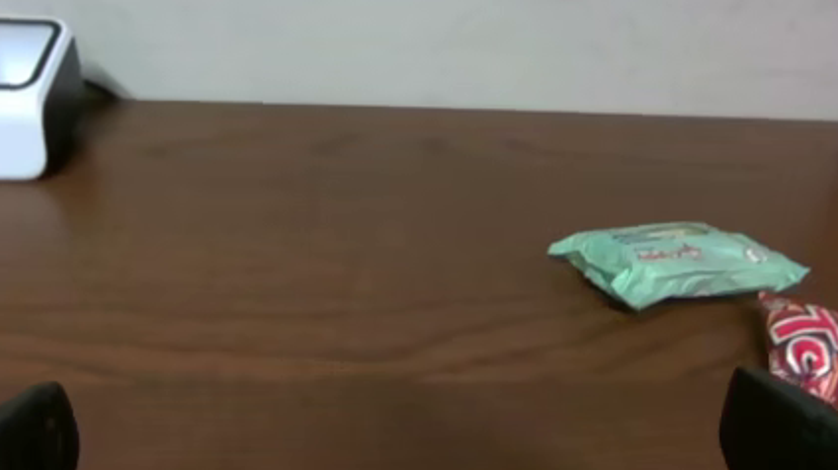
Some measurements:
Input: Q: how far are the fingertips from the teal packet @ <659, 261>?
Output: Roughly 31.2 cm.
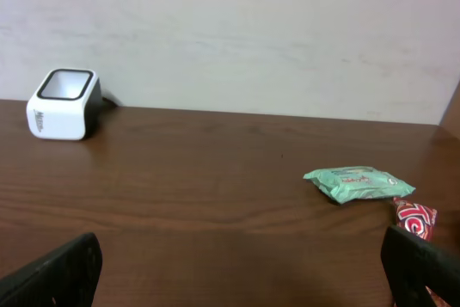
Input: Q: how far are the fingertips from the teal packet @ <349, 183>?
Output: Roughly 30.8 cm.
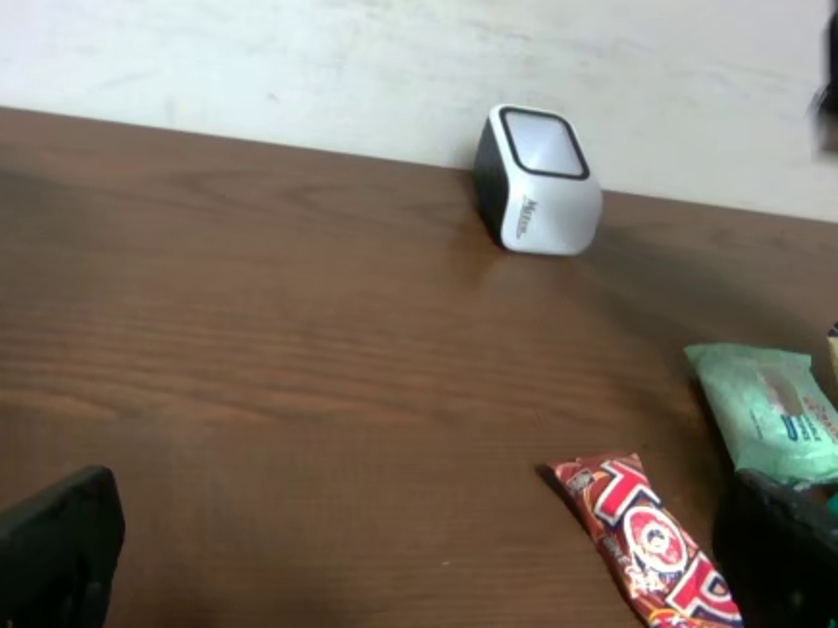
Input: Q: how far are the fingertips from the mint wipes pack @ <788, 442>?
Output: Roughly 32.3 cm.
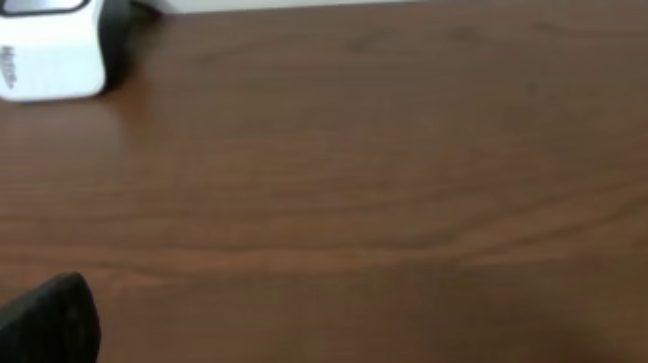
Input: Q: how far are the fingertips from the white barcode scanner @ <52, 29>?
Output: Roughly 42.6 cm.
